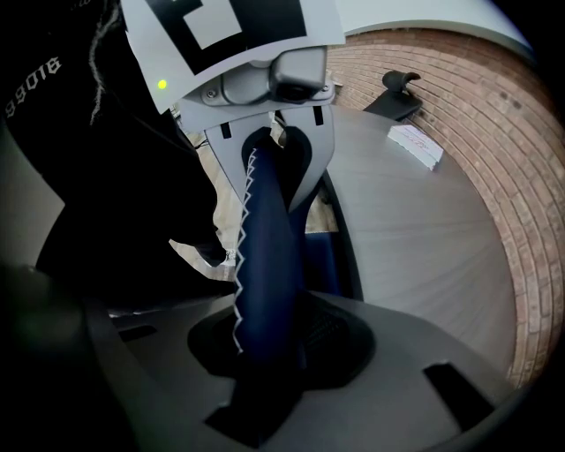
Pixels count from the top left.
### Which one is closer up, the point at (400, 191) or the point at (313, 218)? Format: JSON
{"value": "point at (400, 191)"}

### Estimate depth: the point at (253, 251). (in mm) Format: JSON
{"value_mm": 70}

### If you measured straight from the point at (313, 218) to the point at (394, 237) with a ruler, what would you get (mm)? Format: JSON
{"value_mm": 887}

